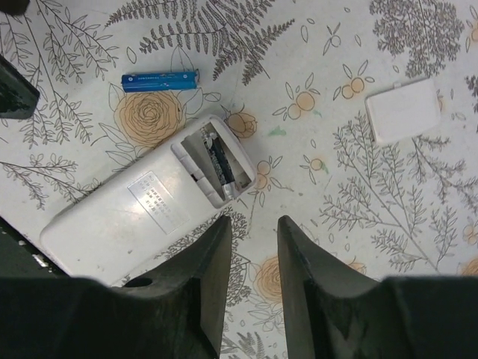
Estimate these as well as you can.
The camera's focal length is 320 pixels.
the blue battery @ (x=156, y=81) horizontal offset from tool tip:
5.6 cm to the left.
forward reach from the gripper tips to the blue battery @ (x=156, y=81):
8.2 cm.
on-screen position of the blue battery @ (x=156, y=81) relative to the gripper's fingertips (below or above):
Above.
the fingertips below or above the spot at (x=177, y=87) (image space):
Below.
